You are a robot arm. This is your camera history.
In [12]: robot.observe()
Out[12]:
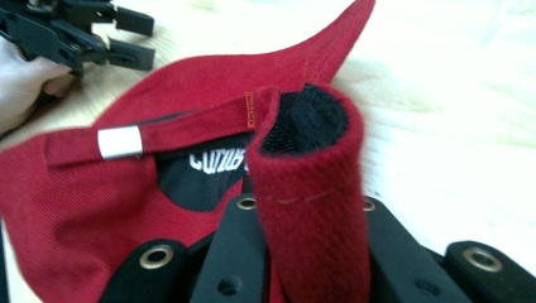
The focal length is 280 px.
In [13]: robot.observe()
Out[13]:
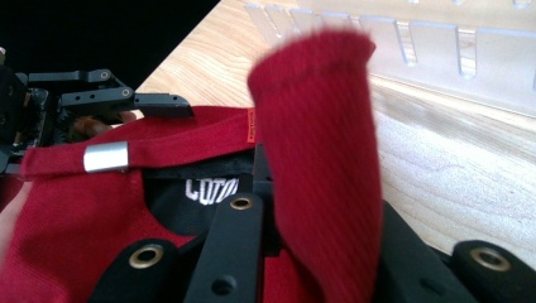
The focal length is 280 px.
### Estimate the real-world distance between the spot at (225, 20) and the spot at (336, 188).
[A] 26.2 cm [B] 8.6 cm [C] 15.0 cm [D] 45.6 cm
[D]

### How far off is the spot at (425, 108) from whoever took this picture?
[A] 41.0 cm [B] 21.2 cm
[B]

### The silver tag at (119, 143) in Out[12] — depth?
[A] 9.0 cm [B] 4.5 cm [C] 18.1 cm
[C]

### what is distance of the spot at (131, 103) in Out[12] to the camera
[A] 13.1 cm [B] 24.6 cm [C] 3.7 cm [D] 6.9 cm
[B]

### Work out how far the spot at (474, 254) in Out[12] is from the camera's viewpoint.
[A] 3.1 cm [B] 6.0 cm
[B]

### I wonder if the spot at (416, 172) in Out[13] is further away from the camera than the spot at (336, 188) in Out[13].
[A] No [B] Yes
[B]

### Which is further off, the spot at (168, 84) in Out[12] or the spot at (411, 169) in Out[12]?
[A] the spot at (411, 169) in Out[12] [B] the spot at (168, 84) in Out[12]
[B]

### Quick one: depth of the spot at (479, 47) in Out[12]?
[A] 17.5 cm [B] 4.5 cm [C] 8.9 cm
[A]

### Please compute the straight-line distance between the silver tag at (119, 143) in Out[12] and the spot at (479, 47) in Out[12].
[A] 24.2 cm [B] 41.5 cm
[A]

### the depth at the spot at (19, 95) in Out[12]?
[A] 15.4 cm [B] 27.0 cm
[B]

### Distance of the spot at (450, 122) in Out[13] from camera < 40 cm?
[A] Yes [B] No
[A]

